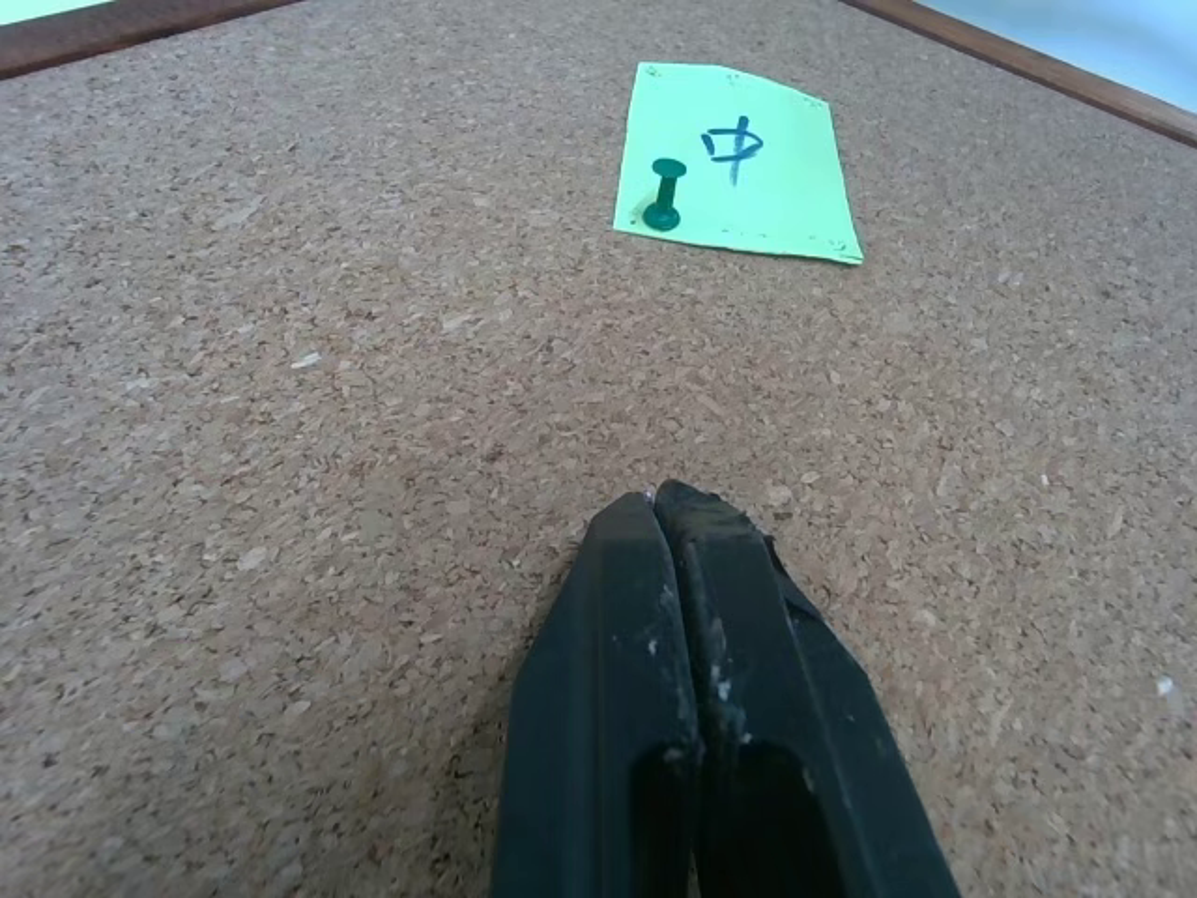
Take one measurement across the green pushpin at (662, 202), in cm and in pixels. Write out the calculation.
Physical size ≈ 1.4 cm
Edge pixels: (659, 231), (667, 160)
Apparent size = √((667 − 659)² + (231 − 160)²) = 71 px
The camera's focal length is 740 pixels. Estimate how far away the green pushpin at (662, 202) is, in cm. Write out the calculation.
Depth = focal length × physical size ÷ apparent size = 740 × 1.4 ÷ 71 = 14.6 cm
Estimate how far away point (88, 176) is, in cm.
13.8
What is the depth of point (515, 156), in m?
0.16
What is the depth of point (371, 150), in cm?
15.5
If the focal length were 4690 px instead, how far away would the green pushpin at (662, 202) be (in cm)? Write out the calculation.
Depth = focal length × physical size ÷ apparent size = 4690 × 1.4 ÷ 71 = 92.5 cm
